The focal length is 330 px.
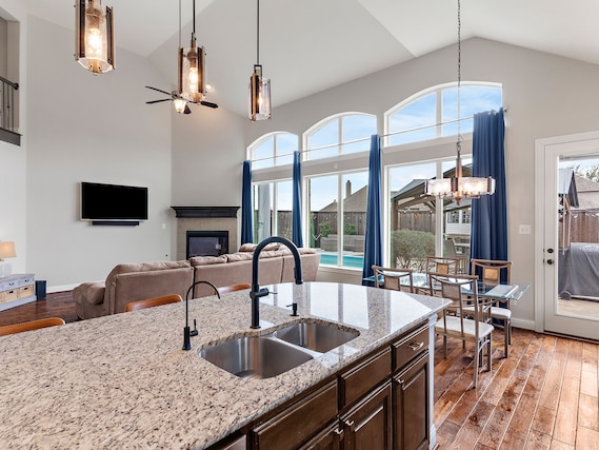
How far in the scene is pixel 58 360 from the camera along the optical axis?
3.78 feet

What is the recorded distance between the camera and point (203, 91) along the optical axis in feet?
8.22

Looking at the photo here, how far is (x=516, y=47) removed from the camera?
4.56m

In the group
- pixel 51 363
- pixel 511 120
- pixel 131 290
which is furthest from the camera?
pixel 511 120

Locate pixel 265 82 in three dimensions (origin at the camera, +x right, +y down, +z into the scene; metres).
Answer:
(-0.27, -1.13, 2.61)

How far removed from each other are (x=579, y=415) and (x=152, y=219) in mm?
8001

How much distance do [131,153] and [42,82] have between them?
79.8 inches

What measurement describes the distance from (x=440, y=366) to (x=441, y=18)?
14.1 feet

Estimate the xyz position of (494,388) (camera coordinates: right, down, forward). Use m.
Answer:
(1.67, 1.40, 2.91)

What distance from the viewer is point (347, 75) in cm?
617

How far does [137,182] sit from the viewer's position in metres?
7.69

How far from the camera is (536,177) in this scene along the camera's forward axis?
14.5 ft

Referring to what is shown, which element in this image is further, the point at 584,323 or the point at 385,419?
the point at 584,323

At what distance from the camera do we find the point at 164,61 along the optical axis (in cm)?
751

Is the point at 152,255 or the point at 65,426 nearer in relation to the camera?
the point at 65,426

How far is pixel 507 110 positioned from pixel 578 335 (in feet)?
9.82

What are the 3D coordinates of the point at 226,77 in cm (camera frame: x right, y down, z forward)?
(-158, -319, 709)

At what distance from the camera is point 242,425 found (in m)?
0.84

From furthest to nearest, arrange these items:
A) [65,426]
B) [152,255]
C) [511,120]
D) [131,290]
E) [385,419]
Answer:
[152,255]
[511,120]
[131,290]
[385,419]
[65,426]

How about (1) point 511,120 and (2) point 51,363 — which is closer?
(2) point 51,363

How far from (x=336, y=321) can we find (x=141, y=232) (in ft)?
23.9

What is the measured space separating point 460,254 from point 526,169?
4.79 ft

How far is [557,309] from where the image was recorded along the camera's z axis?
4300mm
